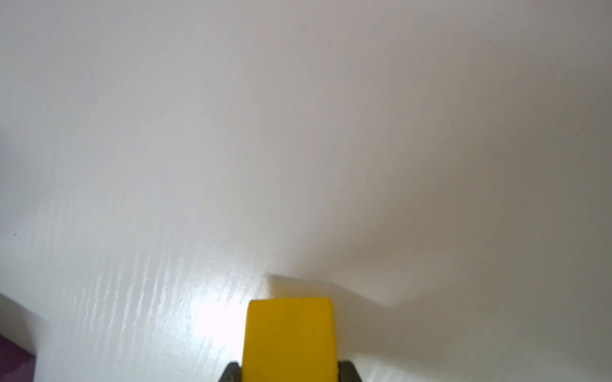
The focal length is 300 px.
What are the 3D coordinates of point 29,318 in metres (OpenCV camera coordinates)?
(-0.127, 0.055, 0.123)

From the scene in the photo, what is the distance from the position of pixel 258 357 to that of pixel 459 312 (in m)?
0.067

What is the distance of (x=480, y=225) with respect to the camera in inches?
3.78

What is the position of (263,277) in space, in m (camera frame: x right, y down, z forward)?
(-0.016, 0.030, 0.107)

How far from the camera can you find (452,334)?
0.101m

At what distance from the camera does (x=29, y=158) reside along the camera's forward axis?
112 millimetres

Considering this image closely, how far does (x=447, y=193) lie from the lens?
3.79 inches

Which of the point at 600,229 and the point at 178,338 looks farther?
the point at 178,338

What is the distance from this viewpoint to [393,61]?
0.094 m

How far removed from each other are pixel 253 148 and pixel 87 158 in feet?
0.217

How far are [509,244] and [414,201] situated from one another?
0.101 ft

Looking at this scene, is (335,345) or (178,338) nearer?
(335,345)

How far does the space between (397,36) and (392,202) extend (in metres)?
0.047

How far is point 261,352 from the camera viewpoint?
86mm

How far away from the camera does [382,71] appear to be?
95 millimetres

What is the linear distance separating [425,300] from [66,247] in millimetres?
141

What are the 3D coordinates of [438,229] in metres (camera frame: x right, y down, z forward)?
(0.042, 0.012, 0.098)

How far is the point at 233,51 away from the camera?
0.323 feet

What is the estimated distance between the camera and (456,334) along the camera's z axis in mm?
100

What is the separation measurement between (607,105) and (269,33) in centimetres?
9.8
